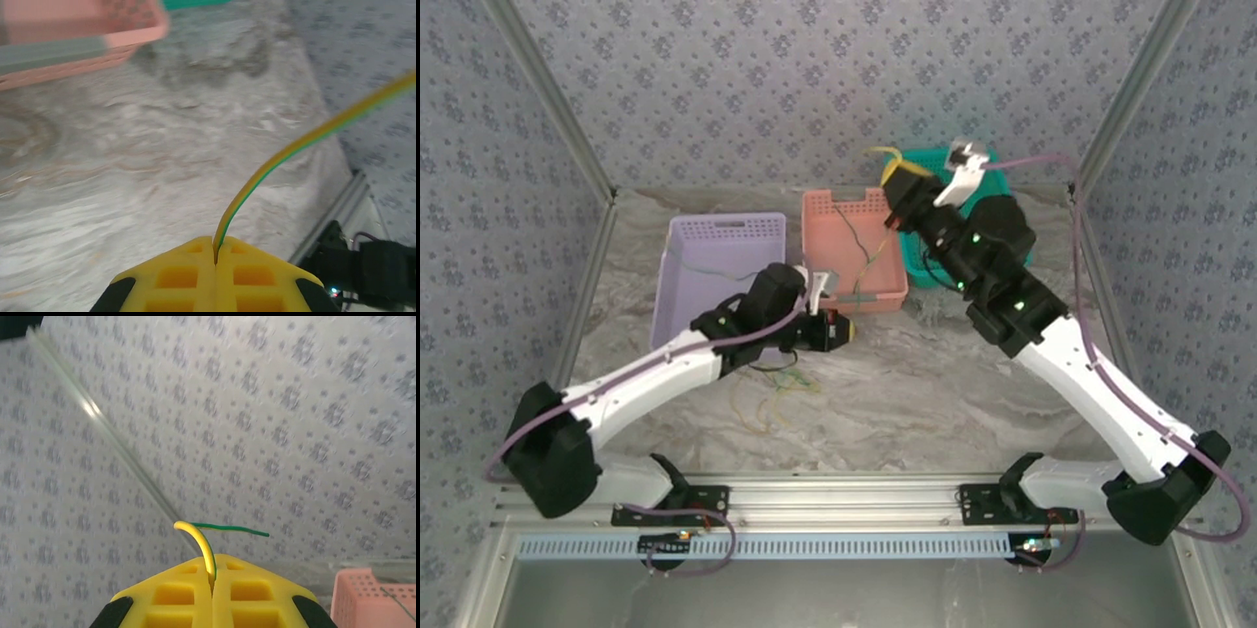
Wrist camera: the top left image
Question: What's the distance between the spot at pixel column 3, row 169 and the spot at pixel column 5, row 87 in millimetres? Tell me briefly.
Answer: 66 mm or so.

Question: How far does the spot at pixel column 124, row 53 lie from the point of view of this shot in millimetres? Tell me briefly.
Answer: About 249 mm.

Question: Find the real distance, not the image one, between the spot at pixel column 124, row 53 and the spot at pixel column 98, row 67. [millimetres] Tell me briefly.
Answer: Around 31 mm, point to point.

